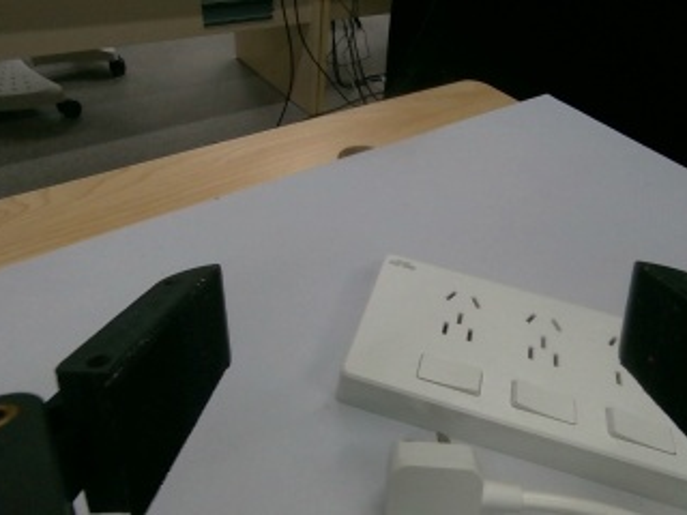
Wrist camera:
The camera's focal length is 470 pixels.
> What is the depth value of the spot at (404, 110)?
approximately 49.9 centimeters
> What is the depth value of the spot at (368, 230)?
approximately 32.1 centimeters
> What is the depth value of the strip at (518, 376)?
approximately 21.6 centimeters
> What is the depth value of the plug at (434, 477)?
approximately 17.0 centimeters
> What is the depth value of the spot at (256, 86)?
approximately 182.2 centimeters
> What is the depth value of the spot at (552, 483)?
approximately 20.4 centimeters
